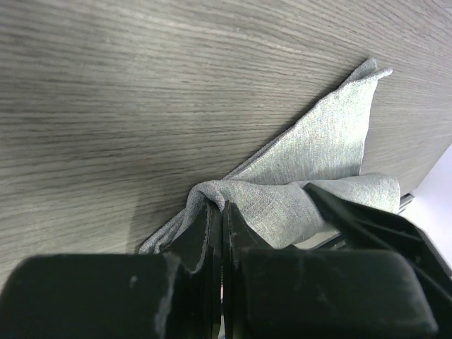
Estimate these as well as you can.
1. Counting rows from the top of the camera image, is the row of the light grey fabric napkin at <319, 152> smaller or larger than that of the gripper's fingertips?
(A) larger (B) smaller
(B)
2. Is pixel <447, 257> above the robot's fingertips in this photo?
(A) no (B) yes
(A)
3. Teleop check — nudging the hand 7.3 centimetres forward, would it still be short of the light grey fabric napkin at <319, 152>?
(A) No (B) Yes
(A)
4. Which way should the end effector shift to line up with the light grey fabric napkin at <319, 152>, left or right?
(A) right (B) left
(A)
